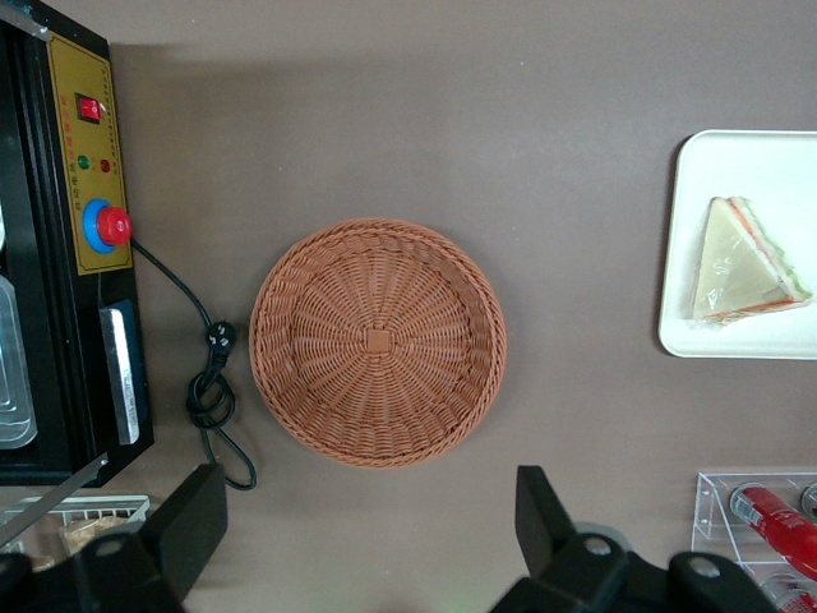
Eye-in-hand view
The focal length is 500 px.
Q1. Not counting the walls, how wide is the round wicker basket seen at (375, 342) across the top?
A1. 11 inches

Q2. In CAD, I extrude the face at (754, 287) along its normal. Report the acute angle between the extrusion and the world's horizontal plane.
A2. 4°

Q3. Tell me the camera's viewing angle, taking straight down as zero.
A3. 10°

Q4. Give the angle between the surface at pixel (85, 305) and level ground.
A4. 89°

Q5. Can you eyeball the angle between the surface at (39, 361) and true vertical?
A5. 87°

